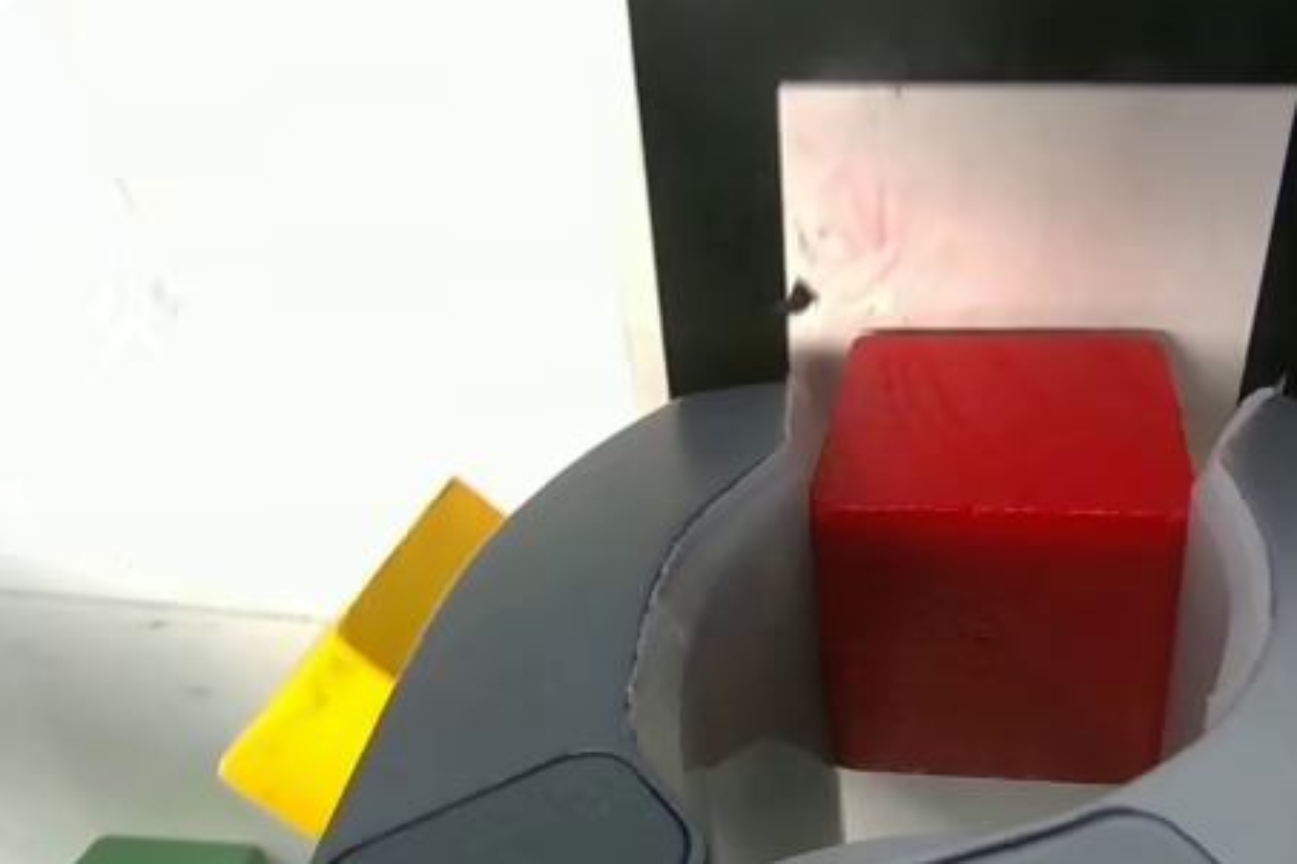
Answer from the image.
Q: How wide does the red cube near [1002, 477] measure?
1: 3.7 cm 2: 2.2 cm
A: 1
Q: What is the maximum extent of the red cube near [1002, 477]?
1: 8.4 cm 2: 12.5 cm 3: 18.8 cm 4: 5.6 cm
A: 4
Q: what is distance of the red cube near [1002, 477] to the camera
1: 6.6 cm 2: 11.7 cm
A: 2
